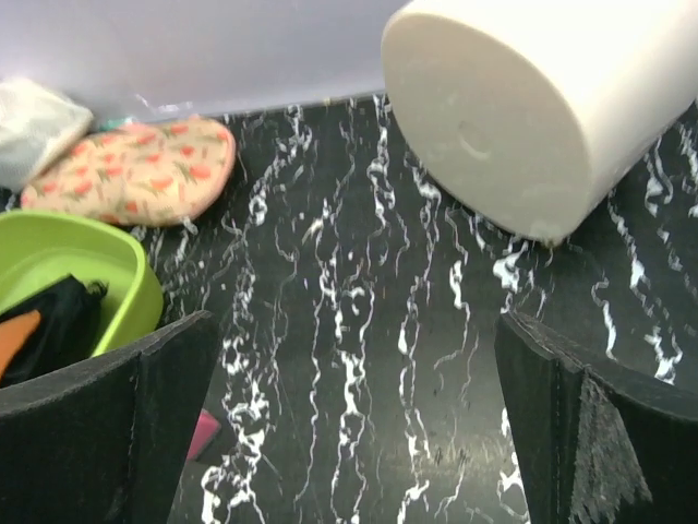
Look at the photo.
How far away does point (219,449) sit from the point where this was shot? 470 mm
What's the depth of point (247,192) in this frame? 630 mm
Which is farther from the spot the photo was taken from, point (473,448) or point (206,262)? point (206,262)
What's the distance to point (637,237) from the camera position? 463 mm
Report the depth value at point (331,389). 470 mm
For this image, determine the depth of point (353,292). 518 mm
